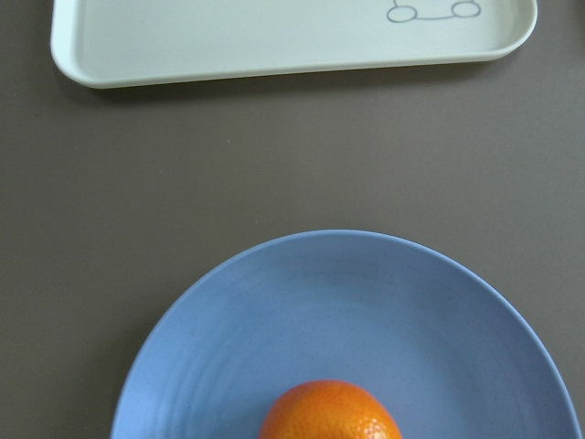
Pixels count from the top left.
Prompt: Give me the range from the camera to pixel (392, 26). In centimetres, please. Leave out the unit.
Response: 27.6

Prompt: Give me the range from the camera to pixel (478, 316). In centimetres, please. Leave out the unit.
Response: 21.7

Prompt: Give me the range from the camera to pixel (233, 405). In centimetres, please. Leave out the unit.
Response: 23.1

